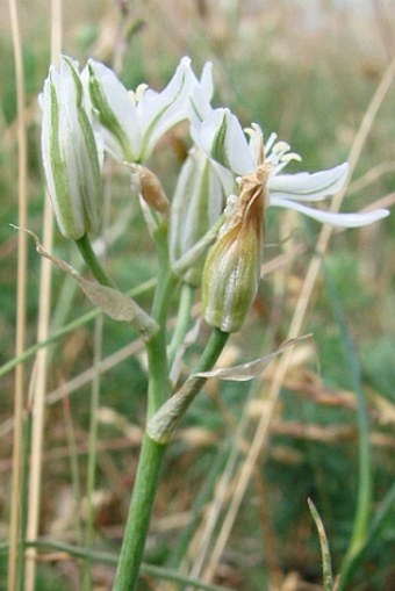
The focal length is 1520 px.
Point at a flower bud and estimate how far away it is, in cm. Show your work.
Position in the image: (71, 152)
Edges: (62, 59), (80, 236)
Span in the image = sqrt((80 - 62)^2 + (236 - 59)^2) = 178 px
Physical span: about 2.0 cm
Depth = focal length * physical span / span in the image = 1520 * 2.0 / 178 = 17.1 cm
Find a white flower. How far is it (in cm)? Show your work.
Position in the image: (277, 155)
Edges: (191, 117), (372, 222)
Span in the image = sqrt((372 - 191)^2 + (222 - 117)^2) = 209 px
Physical span: about 2.4 cm
Depth = focal length * physical span / span in the image = 1520 * 2.4 / 209 = 17.5 cm
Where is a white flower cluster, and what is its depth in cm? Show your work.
Position in the image: (138, 134)
Edges: (43, 120), (387, 213)
Span in the image = sqrt((387 - 43)^2 + (213 - 120)^2) = 356 px
Physical span: about 4.0 cm
Depth = focal length * physical span / span in the image = 1520 * 4.0 / 356 = 17.1 cm
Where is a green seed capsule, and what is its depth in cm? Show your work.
Position in the image: (236, 258)
Edges: (220, 328), (259, 167)
Span in the image = sqrt((259 - 220)^2 + (328 - 167)^2) = 166 px
Physical span: about 1.8 cm
Depth = focal length * physical span / span in the image = 1520 * 1.8 / 166 = 16.5 cm
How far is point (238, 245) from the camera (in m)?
0.163
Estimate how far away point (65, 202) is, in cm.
16.8
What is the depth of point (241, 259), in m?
0.163
